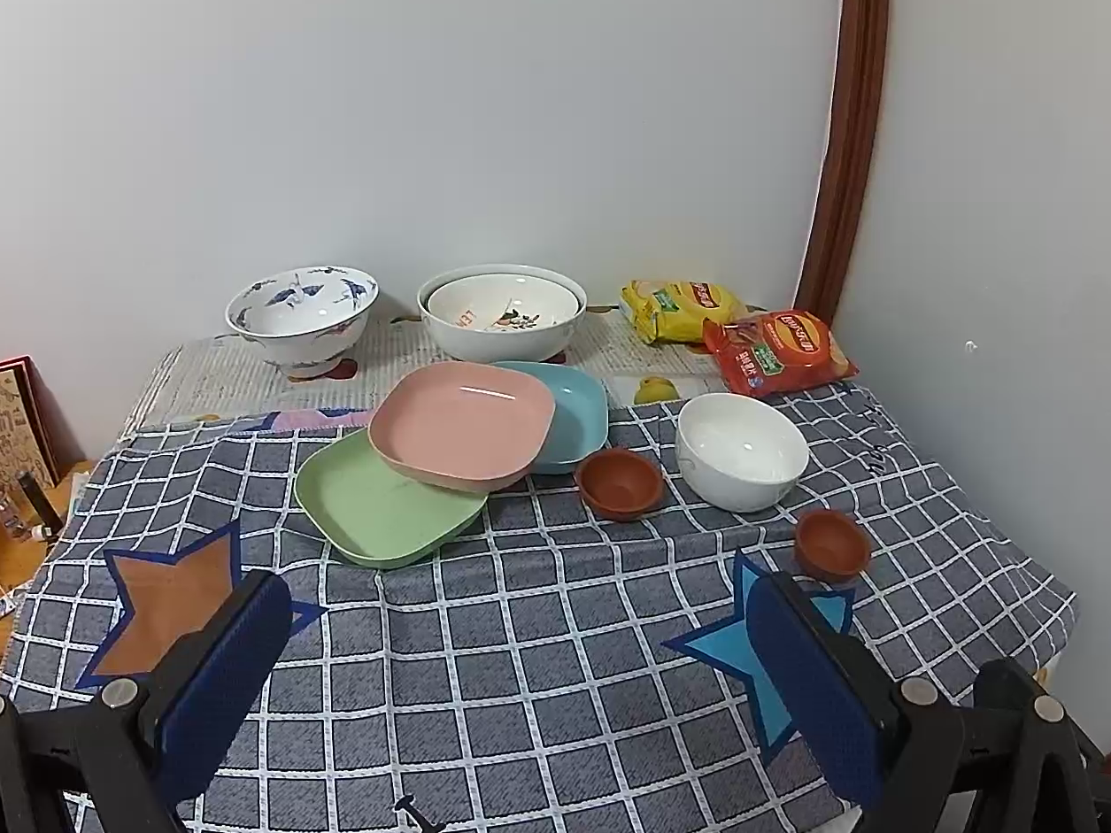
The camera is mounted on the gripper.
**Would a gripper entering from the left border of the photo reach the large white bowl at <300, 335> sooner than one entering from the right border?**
yes

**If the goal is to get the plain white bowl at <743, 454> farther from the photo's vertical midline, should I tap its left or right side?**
left

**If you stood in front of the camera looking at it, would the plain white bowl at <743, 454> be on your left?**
yes

